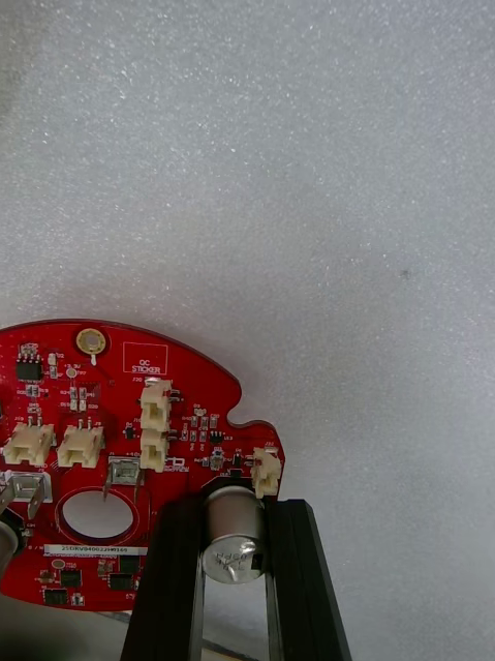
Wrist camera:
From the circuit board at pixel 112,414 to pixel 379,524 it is 105 millimeters.
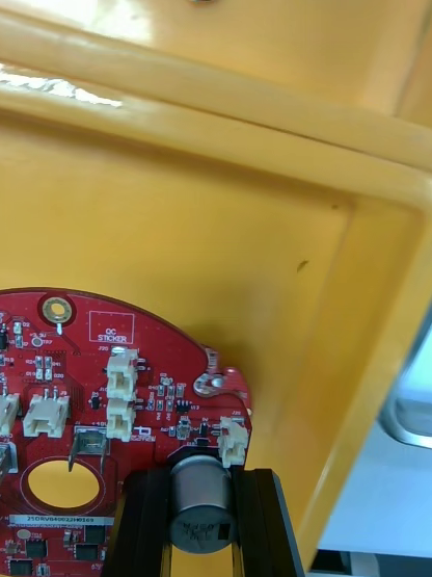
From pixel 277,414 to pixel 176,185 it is 167 millimeters.
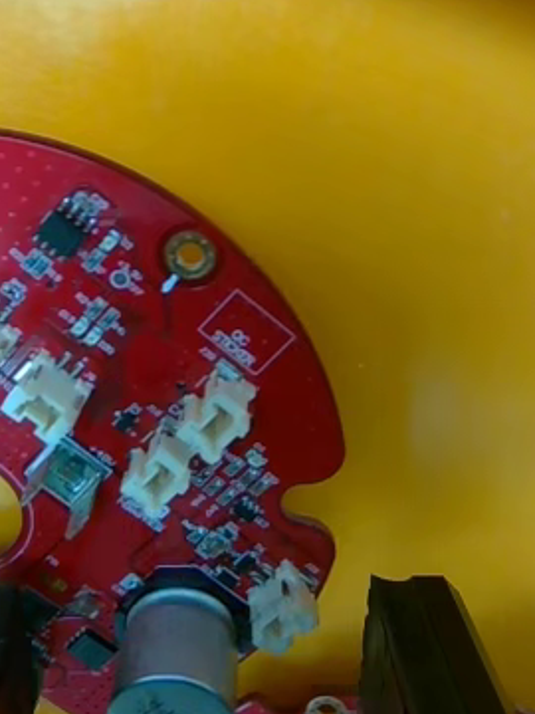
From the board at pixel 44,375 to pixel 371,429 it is 48 millimeters.
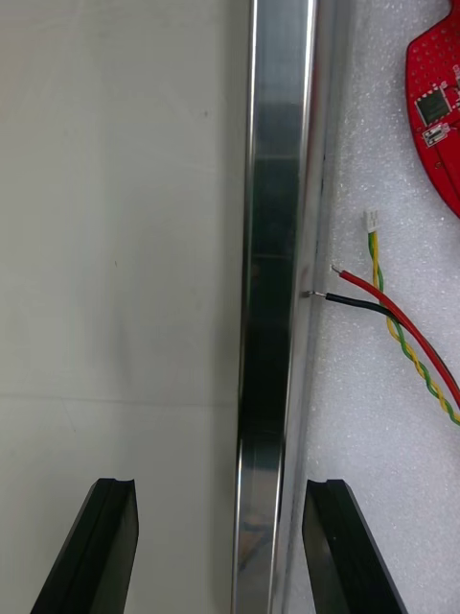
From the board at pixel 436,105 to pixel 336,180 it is 27 millimeters.
